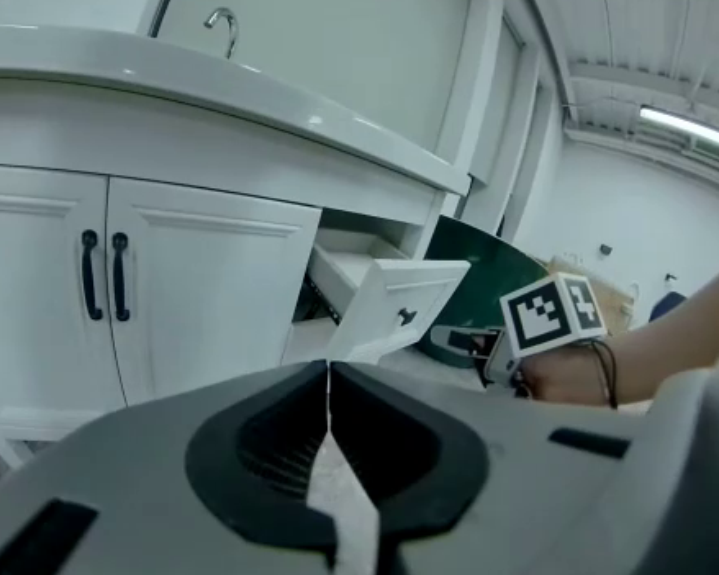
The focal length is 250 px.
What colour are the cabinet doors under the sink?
The cabinet doors are white.
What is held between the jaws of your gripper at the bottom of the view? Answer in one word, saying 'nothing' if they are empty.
Nothing
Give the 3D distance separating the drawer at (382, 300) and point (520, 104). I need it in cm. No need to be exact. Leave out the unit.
276
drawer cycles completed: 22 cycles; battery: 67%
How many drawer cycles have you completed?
I have completed 22 drawer cycles.
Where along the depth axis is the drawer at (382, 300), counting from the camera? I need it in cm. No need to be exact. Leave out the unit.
36
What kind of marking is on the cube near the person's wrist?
The cube has black and white square marker patterns on its faces.
